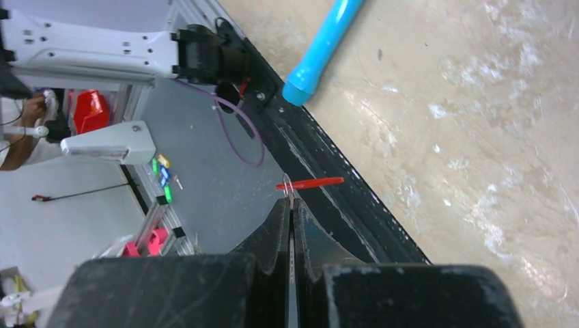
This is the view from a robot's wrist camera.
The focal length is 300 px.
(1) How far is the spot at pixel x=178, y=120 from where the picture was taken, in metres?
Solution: 0.741 metres from the camera.
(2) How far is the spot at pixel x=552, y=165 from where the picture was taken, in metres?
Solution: 0.310 metres from the camera.
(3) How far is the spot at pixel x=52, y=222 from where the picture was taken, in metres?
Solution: 2.258 metres from the camera.
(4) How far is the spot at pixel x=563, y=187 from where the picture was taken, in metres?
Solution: 0.308 metres from the camera.
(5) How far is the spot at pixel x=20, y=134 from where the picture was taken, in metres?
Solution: 1.338 metres from the camera.
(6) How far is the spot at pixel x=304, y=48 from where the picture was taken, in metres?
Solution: 0.488 metres from the camera.
